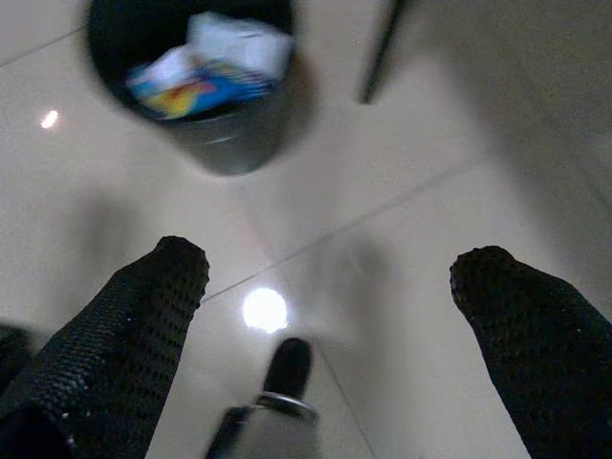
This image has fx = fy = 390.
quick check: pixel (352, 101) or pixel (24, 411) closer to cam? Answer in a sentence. It looks like pixel (24, 411) is nearer.
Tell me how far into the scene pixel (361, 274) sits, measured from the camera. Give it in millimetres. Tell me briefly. Around 628 millimeters.
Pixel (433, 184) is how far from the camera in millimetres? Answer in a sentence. It's roughly 645 millimeters from the lens.
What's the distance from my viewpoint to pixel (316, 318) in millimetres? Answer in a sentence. It's 620 millimeters away.
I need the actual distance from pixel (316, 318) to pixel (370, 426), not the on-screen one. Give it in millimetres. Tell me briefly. About 180 millimeters, straight-line.
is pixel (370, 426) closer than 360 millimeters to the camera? no
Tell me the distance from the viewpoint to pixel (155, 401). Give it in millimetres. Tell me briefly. Maybe 72 millimeters.
